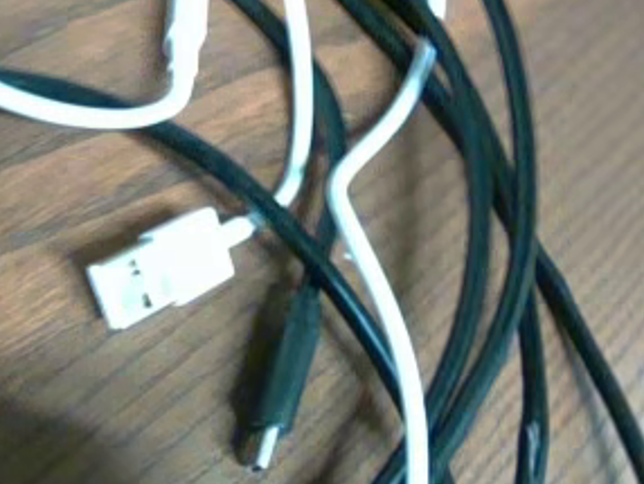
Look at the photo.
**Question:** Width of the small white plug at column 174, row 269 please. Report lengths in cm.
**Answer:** 1.5 cm

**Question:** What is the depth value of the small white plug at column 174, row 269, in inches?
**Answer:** 5.4 in

